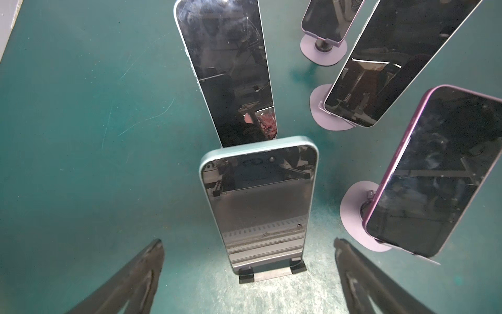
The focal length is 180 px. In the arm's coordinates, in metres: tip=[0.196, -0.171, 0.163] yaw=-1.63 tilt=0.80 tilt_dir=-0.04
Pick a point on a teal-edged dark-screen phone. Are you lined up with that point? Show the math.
Teal-edged dark-screen phone: at (258, 207)
Going straight down, the gripper lands at: (246, 240)
Gap right in the image ≈ 0.008 m
Gap up in the image ≈ 0.022 m
Image right, in the arm's axes = (cos(yaw), sin(yaw)) = (cos(-1.63), sin(-1.63)) = (-0.059, -0.998)
Image up, in the arm's axes = (-sin(yaw), cos(yaw)) = (0.998, -0.059)
Move = gap right × image right + gap up × image up = 0.008 × (-0.059, -0.998) + 0.022 × (0.998, -0.059) = (0.021, -0.009) m
New position = tip + move = (0.196, -0.171) + (0.021, -0.009) = (0.217, -0.180) m
Distance to move = √(0.021² + (-0.009)²) = 0.023 m
Lined up (within 0.02 m)? 0.023 ≥ 0.02, so no
